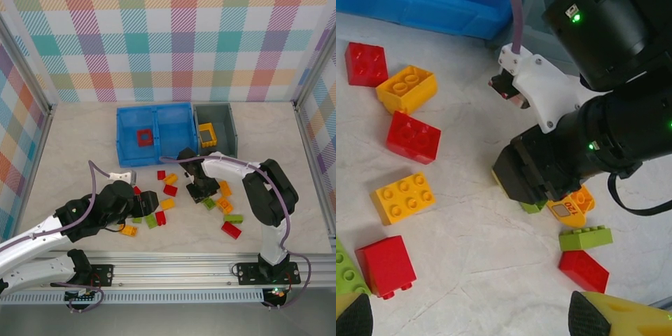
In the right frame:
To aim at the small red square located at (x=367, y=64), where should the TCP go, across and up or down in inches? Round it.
Just 4 inches to the left and 2 inches up.

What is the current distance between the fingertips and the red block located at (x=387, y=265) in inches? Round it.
6 inches.

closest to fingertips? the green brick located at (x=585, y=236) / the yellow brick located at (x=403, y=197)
The answer is the yellow brick.

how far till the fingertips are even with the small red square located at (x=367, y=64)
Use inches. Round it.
Looks like 9 inches.

